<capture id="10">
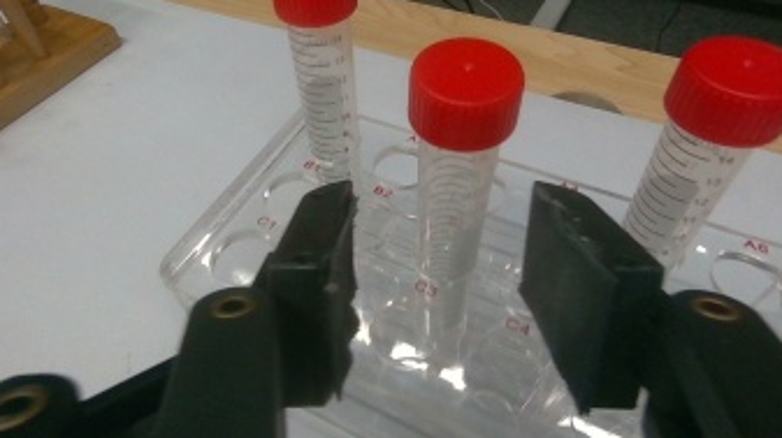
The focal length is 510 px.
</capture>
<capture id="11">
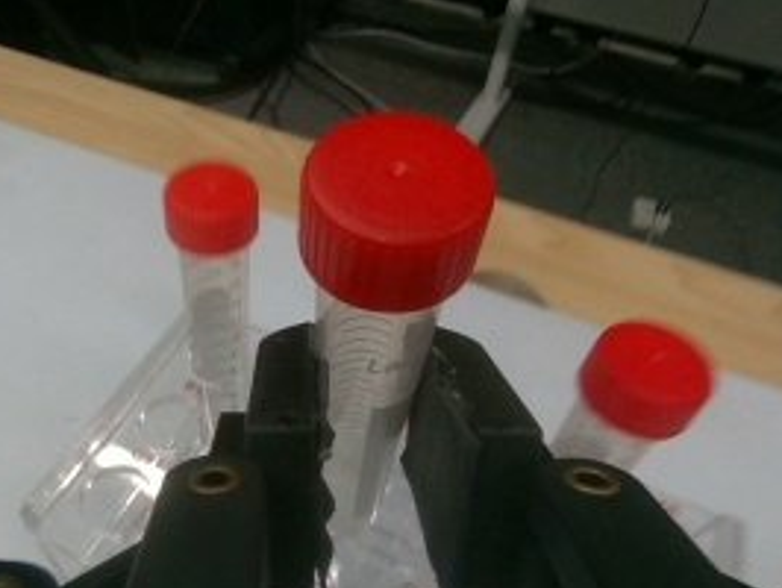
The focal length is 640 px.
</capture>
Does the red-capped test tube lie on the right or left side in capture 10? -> Right.
